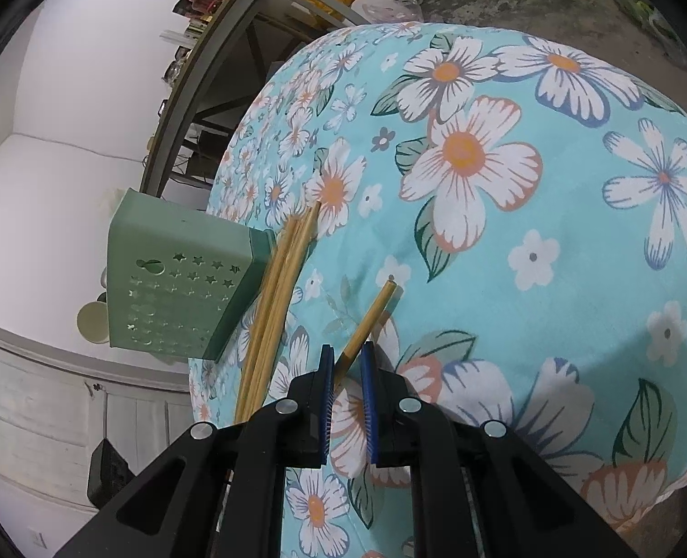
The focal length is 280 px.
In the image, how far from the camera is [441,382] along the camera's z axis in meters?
0.09

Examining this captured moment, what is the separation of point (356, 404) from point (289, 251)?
0.373ft

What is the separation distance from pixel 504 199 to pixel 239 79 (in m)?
1.78

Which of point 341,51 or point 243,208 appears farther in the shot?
point 243,208

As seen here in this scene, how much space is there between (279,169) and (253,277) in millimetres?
108

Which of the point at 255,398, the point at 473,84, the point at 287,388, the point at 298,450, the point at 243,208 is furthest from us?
the point at 243,208

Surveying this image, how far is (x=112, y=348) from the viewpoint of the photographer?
3.384 feet

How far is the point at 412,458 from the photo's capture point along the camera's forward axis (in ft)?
0.21

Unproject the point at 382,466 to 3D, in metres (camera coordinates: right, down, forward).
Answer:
(0.011, 0.054, 0.066)

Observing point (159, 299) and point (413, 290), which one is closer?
point (413, 290)

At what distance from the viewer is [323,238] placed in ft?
0.54

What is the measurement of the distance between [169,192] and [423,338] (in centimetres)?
218.8

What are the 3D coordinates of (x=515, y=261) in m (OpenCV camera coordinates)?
(0.054, -0.006, 0.076)

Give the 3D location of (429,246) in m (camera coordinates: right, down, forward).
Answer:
(0.033, -0.013, 0.104)

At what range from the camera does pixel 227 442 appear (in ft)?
0.22

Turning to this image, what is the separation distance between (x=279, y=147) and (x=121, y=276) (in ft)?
0.66

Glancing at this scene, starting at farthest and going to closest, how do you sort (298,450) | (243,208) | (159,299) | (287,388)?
(243,208)
(159,299)
(287,388)
(298,450)

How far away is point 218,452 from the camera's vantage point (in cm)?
6.3

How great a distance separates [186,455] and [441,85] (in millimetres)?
184

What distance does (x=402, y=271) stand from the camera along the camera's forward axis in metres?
0.11

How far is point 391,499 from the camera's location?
8.7 centimetres

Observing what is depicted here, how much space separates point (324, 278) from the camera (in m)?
0.15

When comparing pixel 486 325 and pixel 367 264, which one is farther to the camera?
pixel 367 264
